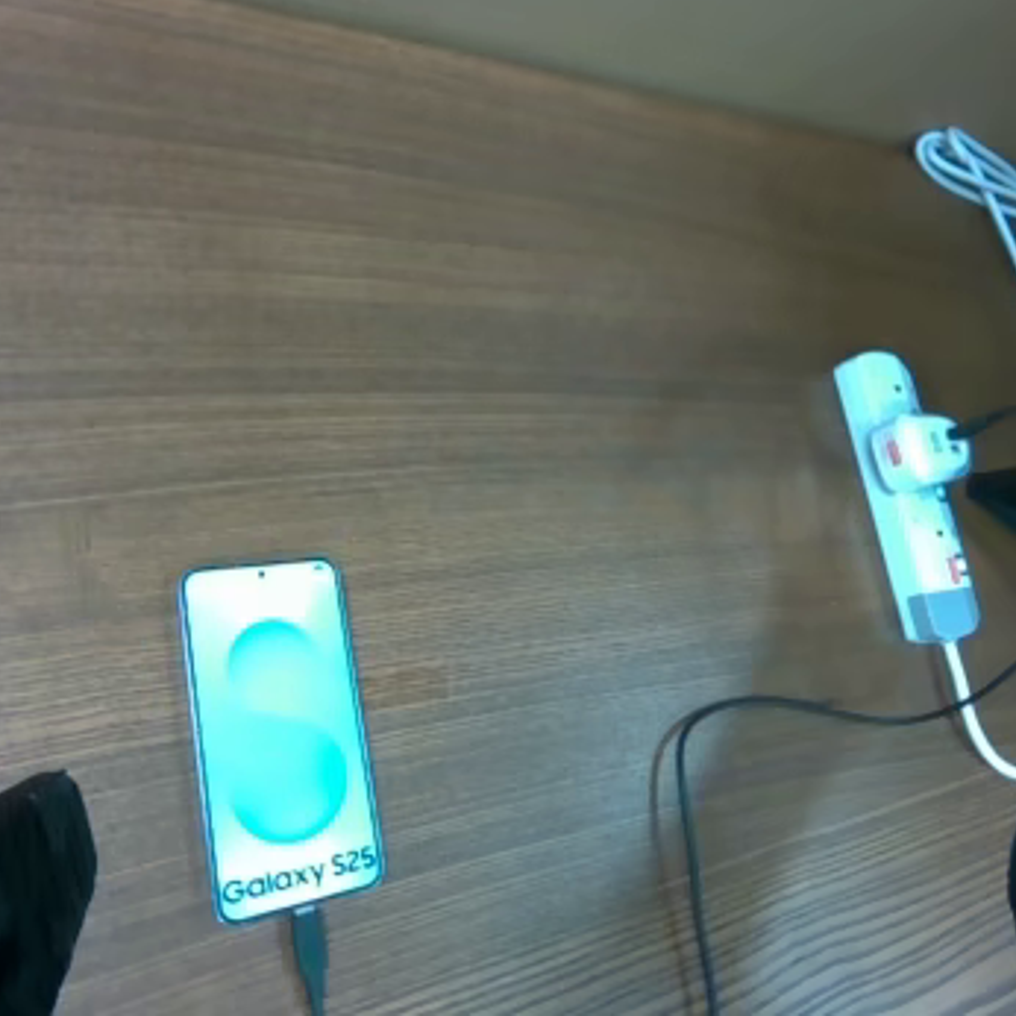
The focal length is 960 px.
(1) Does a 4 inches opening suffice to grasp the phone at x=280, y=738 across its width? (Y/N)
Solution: Y
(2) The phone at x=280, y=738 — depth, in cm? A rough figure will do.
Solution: 41 centimeters
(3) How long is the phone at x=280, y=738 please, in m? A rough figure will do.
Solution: 0.14 meters
